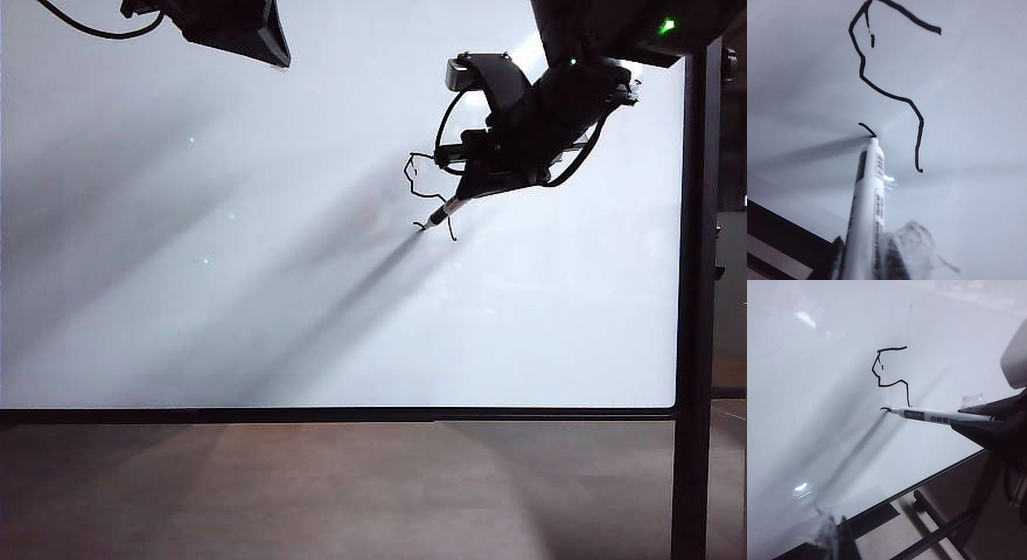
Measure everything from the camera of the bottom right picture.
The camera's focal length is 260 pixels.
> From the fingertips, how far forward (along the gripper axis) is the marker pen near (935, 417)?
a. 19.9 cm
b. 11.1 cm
a.
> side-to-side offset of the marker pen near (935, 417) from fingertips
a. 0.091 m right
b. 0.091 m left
a.
